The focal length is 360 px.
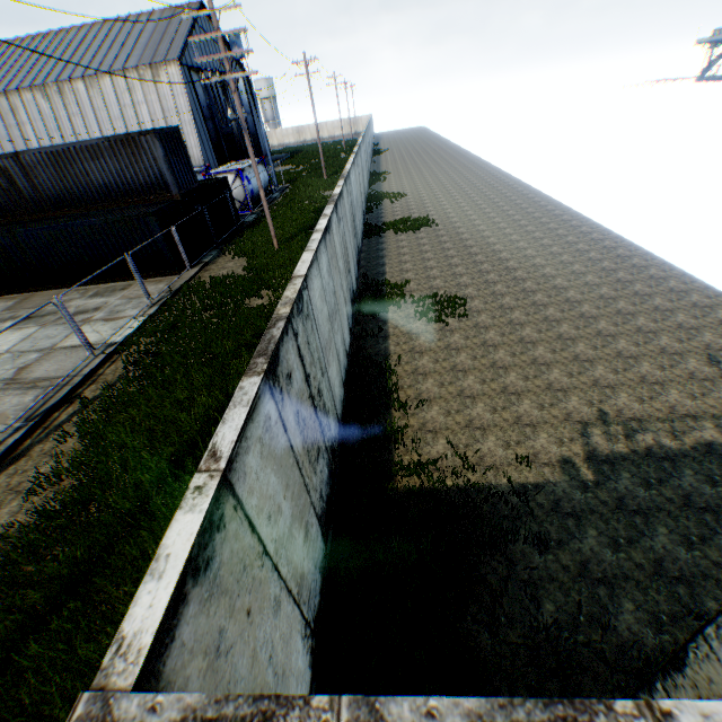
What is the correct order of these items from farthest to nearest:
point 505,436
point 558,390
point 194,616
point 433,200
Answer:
1. point 433,200
2. point 558,390
3. point 505,436
4. point 194,616

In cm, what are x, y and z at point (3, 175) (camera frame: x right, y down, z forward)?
(-1769, -920, 1789)

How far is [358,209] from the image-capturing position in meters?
17.2

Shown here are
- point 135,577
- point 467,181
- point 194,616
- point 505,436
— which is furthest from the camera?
point 467,181

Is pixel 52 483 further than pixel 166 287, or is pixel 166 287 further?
pixel 166 287

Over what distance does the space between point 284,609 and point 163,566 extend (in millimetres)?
2026

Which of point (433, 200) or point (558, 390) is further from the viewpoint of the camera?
point (433, 200)

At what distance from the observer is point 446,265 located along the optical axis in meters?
14.9

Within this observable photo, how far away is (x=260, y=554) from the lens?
318cm

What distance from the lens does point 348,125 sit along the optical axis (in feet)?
247

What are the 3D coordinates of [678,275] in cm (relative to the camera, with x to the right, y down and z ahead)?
(1028, -276, 1169)

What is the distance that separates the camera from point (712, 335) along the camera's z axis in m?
9.05

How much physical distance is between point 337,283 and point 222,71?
5310cm

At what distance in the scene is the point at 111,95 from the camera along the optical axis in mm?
36281

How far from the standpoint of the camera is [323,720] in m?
1.51

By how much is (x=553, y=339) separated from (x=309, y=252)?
711 centimetres

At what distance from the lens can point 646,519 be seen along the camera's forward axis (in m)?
5.67

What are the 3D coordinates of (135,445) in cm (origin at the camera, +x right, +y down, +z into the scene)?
(-508, 190, 816)

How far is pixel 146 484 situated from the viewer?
23.5 feet

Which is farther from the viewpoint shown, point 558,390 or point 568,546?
point 558,390

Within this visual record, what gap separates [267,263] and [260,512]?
15.9 meters

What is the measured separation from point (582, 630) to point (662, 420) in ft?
15.2

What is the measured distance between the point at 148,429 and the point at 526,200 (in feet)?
73.3
